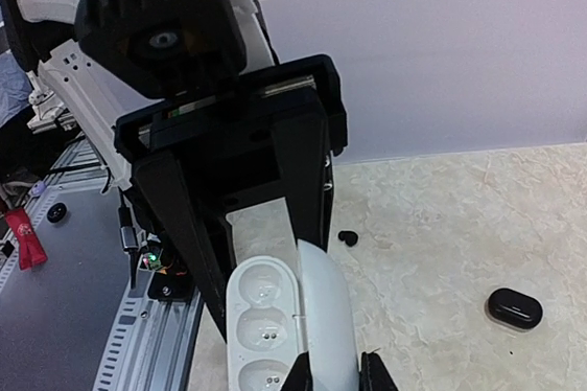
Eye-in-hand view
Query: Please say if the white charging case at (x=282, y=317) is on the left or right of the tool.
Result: To line up with the white charging case at (x=282, y=317), the gripper must shift left.
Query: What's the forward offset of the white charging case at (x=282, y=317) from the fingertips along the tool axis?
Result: The forward distance from the fingertips along the gripper's pointing direction to the white charging case at (x=282, y=317) is 1.5 centimeters.
